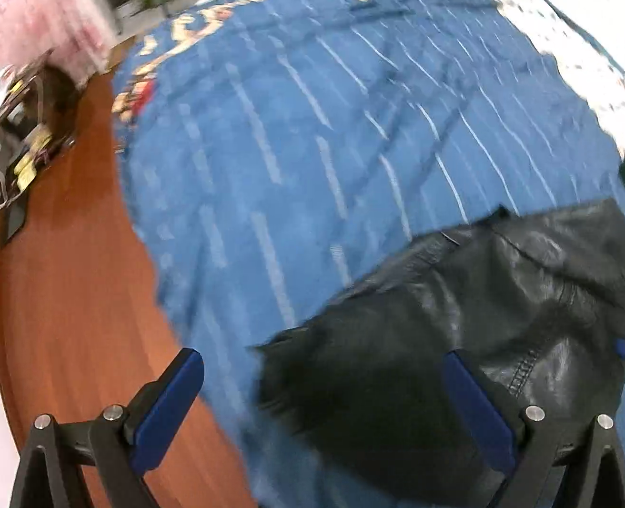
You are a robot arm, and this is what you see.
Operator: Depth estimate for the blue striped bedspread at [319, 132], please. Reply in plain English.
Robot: That's 27.6 cm.
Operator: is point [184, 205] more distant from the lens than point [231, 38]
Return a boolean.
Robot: False
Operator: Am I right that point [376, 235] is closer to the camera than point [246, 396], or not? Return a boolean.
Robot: False
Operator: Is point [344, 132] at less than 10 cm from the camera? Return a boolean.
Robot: False
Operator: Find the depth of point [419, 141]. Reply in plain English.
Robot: 27.3 cm.
